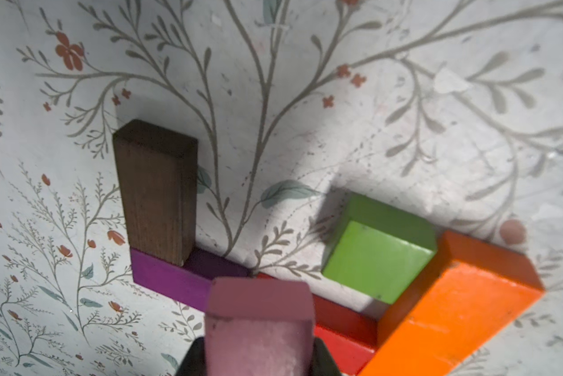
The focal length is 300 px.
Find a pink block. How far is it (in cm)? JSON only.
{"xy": [260, 316], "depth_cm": 7.6}
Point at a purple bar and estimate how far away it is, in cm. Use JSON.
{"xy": [179, 282], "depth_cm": 15.3}
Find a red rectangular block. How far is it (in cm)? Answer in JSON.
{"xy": [346, 329], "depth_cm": 13.8}
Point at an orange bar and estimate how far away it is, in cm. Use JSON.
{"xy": [477, 286], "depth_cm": 10.0}
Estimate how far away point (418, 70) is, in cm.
8.5
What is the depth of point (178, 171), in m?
0.11
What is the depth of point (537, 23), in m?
0.07
